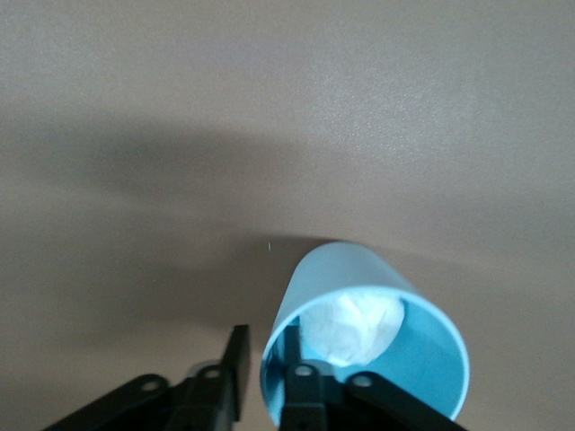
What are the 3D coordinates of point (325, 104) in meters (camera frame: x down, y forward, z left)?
(-0.058, 0.178, -0.018)

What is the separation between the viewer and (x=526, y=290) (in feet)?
0.67

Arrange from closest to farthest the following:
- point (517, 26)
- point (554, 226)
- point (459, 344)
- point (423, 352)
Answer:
point (459, 344)
point (423, 352)
point (517, 26)
point (554, 226)

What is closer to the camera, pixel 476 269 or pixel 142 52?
pixel 142 52

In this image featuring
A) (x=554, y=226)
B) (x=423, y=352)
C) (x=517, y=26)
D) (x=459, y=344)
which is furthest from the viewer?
(x=554, y=226)

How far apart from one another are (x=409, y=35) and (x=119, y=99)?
149 mm

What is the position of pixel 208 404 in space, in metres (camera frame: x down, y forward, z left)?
(0.052, 0.095, 0.022)

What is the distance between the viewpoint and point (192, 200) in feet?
0.62

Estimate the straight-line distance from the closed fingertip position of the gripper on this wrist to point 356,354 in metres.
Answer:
0.05

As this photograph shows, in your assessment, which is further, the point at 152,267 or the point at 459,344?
the point at 152,267

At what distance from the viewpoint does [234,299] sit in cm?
20.2

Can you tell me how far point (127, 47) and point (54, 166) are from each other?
73 millimetres

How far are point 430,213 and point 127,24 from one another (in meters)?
0.18

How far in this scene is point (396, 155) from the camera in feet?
0.61

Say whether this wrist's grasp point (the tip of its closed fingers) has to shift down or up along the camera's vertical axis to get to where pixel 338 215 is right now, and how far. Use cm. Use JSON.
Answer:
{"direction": "up", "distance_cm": 6.0}

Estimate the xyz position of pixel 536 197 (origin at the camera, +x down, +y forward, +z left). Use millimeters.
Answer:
(-11, 192, -138)

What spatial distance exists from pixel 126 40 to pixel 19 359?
0.20 meters

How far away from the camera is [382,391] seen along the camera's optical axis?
104 millimetres

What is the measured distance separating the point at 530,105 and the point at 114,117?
0.22m

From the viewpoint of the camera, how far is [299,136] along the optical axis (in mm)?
181

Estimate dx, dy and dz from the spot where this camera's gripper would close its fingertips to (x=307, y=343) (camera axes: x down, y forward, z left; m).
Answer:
(0.005, 0.013, -0.020)

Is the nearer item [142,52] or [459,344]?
[459,344]

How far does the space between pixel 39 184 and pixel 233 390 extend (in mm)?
151

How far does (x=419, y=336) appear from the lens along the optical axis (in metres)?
0.16

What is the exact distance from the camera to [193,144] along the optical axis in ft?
0.59

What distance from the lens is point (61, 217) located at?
0.19m

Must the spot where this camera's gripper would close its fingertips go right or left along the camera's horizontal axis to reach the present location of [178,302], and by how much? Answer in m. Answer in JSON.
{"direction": "left", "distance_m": 0.054}
